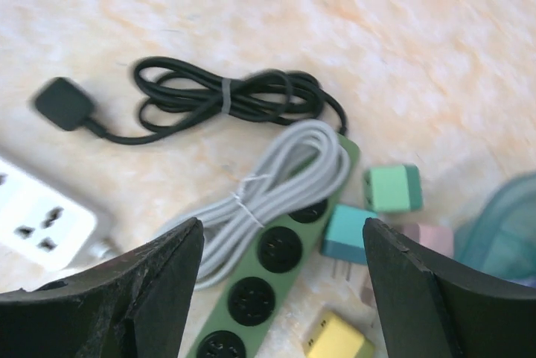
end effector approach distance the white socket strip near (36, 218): 2 in
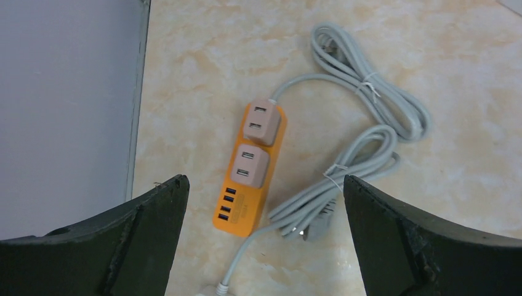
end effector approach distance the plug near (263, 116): 5 in
